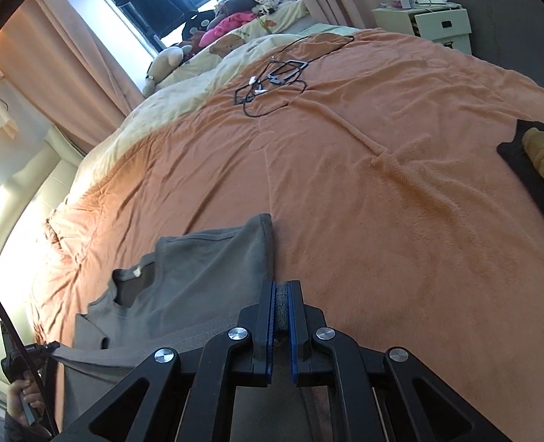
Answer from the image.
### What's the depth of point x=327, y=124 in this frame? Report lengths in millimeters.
354 millimeters

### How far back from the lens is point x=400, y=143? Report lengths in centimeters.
26.6 centimeters

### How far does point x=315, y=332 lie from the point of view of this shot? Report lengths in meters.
0.083 meters

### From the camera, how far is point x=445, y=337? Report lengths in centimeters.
14.8 centimeters

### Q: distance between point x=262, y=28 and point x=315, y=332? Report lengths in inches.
59.0 inches

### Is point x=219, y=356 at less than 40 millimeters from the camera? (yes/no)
no

